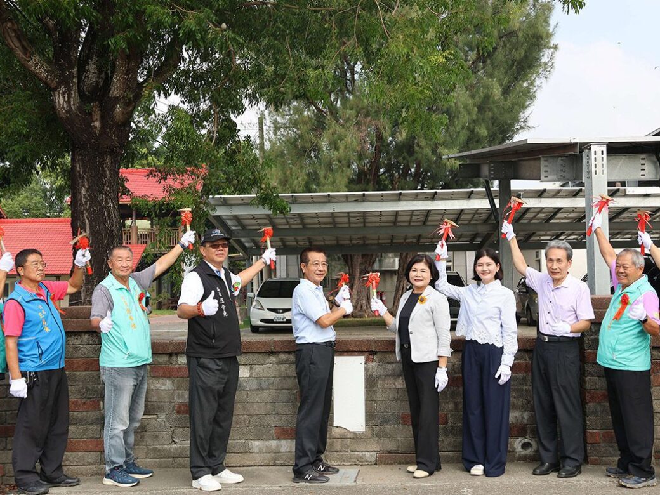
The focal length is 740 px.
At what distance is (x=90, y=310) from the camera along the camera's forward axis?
632cm

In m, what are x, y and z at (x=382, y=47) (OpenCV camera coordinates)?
(0.77, -2.89, 10.64)

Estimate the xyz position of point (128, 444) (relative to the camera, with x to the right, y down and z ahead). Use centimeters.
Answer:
(-165, 161, 608)

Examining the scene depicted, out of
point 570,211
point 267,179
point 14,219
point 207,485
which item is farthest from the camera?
point 14,219

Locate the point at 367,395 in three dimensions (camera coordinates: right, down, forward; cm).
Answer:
(32, 128, 639)

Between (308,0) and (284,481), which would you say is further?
(308,0)

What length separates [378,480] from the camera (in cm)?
588

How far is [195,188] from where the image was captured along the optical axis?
519 inches

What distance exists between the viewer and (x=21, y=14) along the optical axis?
418 inches

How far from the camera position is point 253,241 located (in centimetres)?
2038

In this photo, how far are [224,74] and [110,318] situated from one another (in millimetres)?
7137

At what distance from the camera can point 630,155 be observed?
31.2 feet

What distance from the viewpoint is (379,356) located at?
6.40 metres

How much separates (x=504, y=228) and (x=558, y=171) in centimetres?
426

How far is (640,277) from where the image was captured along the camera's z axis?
18.5 ft

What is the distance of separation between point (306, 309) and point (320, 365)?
47 centimetres

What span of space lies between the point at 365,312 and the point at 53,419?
21.3 metres

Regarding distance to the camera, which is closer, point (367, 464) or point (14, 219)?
point (367, 464)

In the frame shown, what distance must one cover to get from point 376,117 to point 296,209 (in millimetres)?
8463

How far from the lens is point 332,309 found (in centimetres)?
607

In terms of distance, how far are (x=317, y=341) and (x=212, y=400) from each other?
3.11ft

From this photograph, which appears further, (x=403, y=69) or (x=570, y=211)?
(x=570, y=211)

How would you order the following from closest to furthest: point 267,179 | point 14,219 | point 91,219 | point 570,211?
point 91,219 < point 267,179 < point 570,211 < point 14,219
